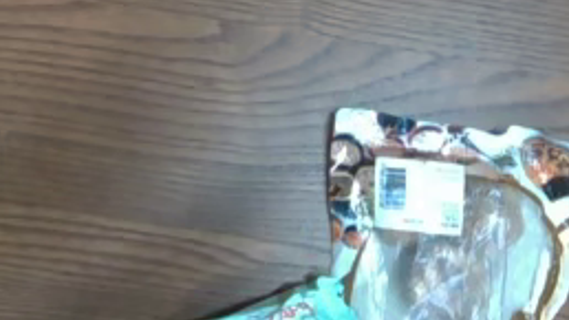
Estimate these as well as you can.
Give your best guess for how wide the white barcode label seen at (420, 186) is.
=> 4.7 cm
